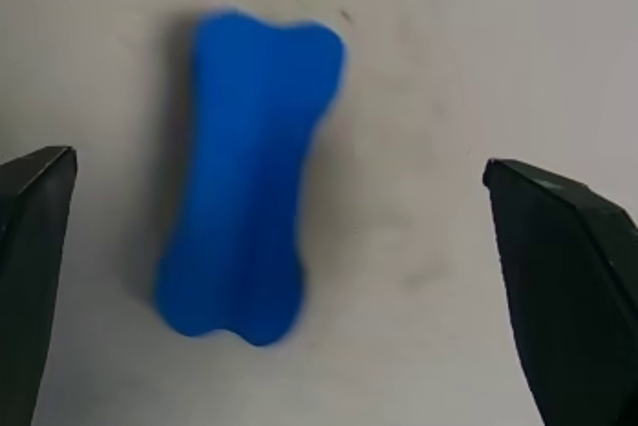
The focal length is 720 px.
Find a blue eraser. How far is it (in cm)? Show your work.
Location: (249, 181)
Edge pixels: (227, 330), (269, 22)
Size in pixels = sqrt((269 - 227)**2 + (330 - 22)**2) = 311 px
Actual size ~ 6.8 cm
Depth = focal length * actual size / size in pixels = 720 * 6.8 / 311 = 15.7 cm
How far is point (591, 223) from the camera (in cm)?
9.4
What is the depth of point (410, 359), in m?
0.153
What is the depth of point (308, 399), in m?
0.152
